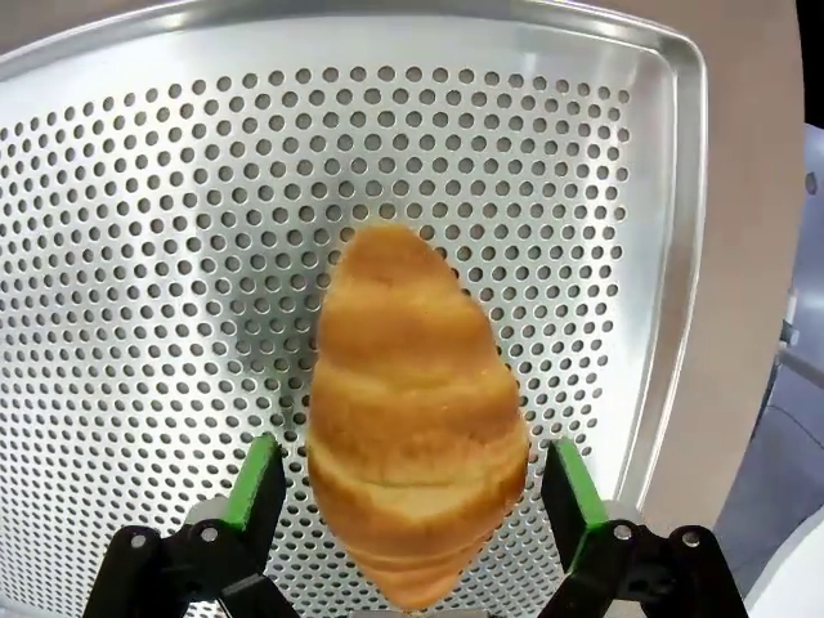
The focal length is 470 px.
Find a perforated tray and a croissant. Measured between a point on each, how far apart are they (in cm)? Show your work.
Perforated tray: pixel (155, 195), depth ~ 12.7 cm
Croissant: pixel (412, 399), depth ~ 11.5 cm
Gap across the image ~ 10.0 cm
Depth gap = 12.7 - 11.5 = 1.2 cm
Total distance = sqrt(gap across the image**2 + depth gap**2) = sqrt(10.0**2 + 1.2**2) = 10.1 cm
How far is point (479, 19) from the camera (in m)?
0.12
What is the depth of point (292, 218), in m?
0.14
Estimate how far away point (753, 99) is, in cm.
14.3
